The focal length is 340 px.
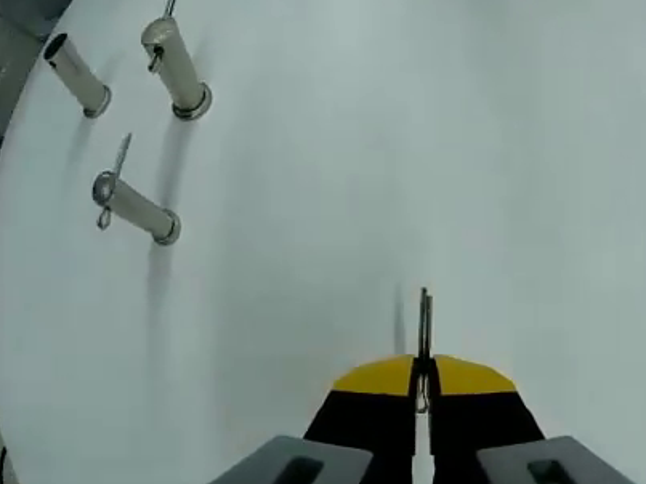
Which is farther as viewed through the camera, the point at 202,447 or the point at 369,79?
the point at 369,79

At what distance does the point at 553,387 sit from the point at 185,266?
0.221 m

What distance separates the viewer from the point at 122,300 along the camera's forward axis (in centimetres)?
16.7

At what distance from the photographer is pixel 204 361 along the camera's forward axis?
0.162 metres

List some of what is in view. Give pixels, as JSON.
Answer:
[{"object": "thin cotter pin", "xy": [423, 327]}]

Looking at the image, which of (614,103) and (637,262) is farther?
(614,103)

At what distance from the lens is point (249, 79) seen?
19.2 cm

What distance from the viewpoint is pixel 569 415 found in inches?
6.01

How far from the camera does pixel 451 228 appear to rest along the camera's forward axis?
0.576 feet

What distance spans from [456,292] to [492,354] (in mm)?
42

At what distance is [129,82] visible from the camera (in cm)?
19.3

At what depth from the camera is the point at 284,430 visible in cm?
15.6

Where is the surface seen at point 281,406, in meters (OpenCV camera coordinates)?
(-0.025, 0.083, 0.159)

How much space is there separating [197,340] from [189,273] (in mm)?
35

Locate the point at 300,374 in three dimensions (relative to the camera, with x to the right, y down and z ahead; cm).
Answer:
(-1.4, 6.6, 16.2)

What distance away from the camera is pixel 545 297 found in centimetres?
16.8

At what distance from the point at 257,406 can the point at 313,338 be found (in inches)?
1.88
